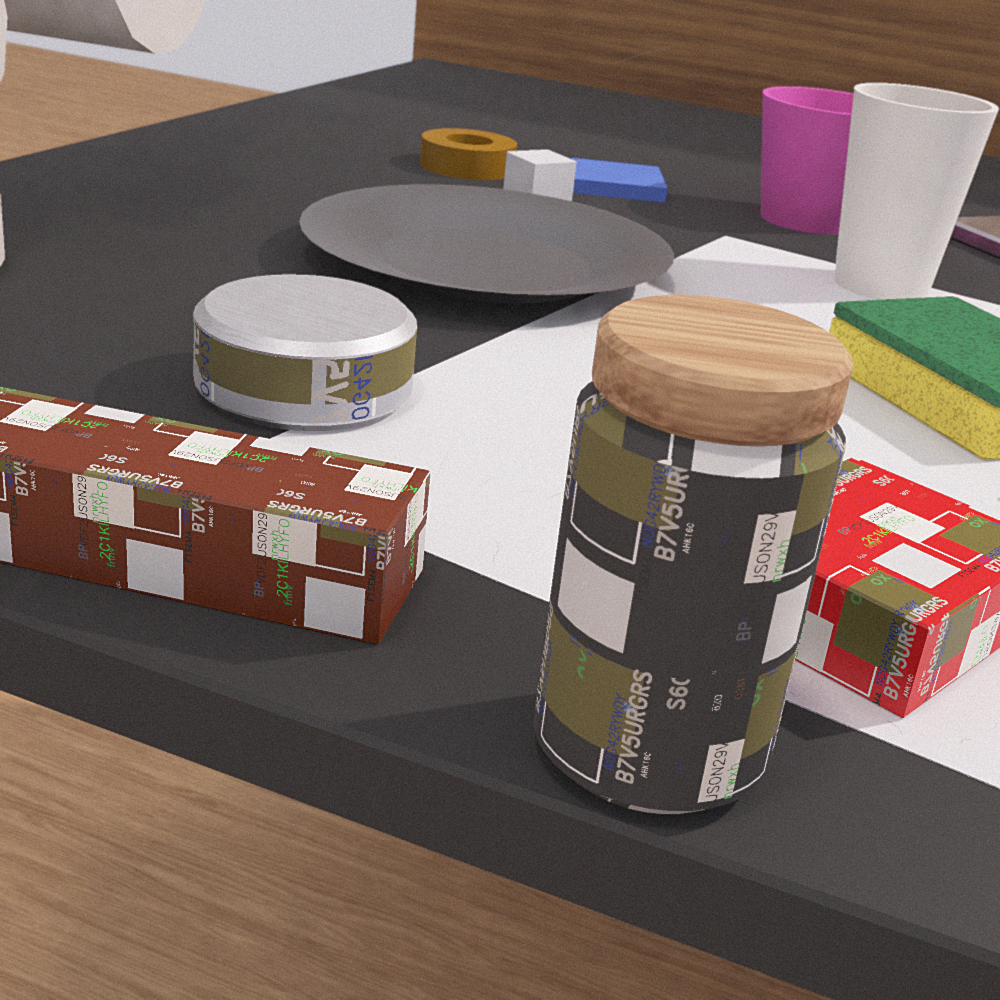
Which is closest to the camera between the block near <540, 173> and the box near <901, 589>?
the box

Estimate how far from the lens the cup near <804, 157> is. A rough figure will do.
approx. 81 centimetres

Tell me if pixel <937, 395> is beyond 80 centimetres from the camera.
nope

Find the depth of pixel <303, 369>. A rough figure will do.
approx. 48 centimetres

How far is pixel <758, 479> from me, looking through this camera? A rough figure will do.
approx. 27 centimetres

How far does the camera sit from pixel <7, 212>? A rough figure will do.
approx. 70 centimetres

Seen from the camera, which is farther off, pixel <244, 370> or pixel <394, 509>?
pixel <244, 370>

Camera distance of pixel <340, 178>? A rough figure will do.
approx. 83 centimetres

